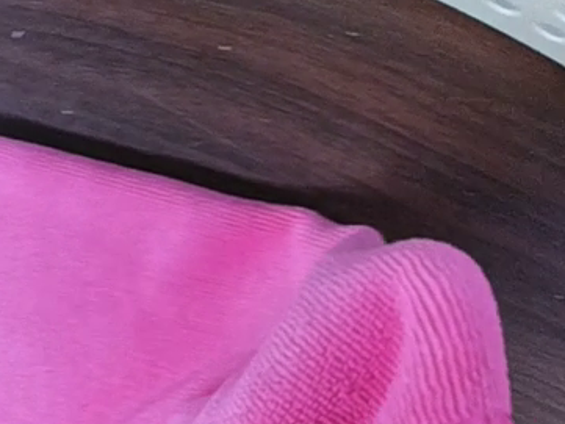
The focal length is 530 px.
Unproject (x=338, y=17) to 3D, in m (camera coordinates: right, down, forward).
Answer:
(0.017, -0.058, 0.151)

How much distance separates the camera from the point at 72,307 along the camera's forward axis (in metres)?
0.16

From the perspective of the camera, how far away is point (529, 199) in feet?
0.48

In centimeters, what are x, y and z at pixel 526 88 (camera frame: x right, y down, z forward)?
(7.3, -3.7, 14.4)

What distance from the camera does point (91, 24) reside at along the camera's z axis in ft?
0.53

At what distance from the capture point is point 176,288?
0.16 m

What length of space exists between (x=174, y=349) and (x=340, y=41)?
0.10m

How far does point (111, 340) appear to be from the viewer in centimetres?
16.0

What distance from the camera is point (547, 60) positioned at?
0.14 m

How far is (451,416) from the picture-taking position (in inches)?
2.95

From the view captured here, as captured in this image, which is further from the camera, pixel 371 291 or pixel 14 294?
pixel 14 294

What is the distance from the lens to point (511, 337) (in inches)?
5.80

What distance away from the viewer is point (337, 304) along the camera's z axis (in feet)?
0.26

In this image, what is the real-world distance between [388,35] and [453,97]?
0.03 meters

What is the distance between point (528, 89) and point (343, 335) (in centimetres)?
10.6

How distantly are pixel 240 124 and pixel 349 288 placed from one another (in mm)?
87

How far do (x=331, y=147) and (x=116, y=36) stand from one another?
0.08m

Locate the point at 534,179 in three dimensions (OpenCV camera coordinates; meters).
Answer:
(0.074, -0.010, 0.145)

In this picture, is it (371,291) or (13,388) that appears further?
(13,388)

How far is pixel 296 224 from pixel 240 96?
0.04 metres
